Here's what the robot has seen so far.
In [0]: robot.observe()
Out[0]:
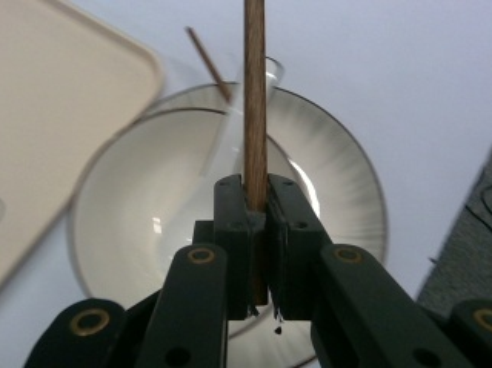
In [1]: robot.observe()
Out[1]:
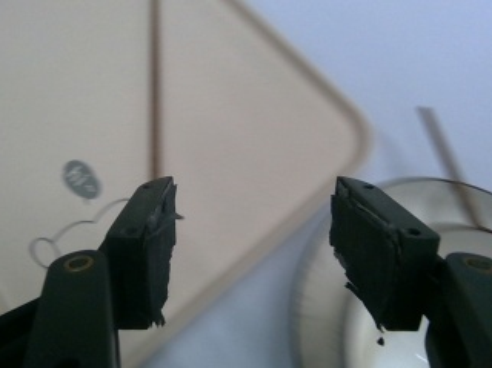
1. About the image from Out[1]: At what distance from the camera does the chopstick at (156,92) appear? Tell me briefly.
Maybe 0.246 metres.
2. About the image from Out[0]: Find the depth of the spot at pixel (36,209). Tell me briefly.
0.233 metres or so.
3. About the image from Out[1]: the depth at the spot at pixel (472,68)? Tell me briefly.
The depth is 0.291 metres.
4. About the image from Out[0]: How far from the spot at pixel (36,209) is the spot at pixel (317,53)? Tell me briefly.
I get 0.247 metres.
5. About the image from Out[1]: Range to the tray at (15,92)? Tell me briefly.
Its depth is about 0.233 metres.
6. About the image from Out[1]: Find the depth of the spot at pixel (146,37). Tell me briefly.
Estimated at 0.261 metres.
